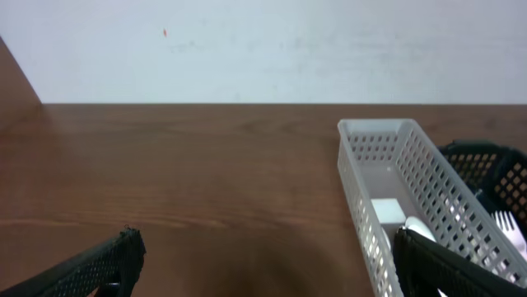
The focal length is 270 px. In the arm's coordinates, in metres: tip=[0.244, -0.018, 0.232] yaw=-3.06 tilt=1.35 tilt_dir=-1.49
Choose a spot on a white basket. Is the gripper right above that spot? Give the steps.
White basket: pixel (394, 166)
Where the gripper would land: below the picture
Gap right in the picture ≈ 0.231 m
Gap up in the picture ≈ 0.298 m
Picture right, in the arm's axes = (cos(yaw), sin(yaw)) = (cos(-3.06), sin(-3.06)) = (-0.997, -0.082)
Picture up, in the arm's axes = (-sin(yaw), cos(yaw)) = (0.082, -0.997)
Move = gap right × picture right + gap up × picture up = 0.231 × (-0.997, -0.082) + 0.298 × (0.082, -0.997) = (-0.206, -0.316) m
Goal = tip + move = (0.244, -0.018) + (-0.206, -0.316) = (0.038, -0.334) m
Length of the move = √((-0.206)² + (-0.316)²) = 0.377 m
Lined up (within 0.02 m)? 0.377 ≥ 0.02, so no
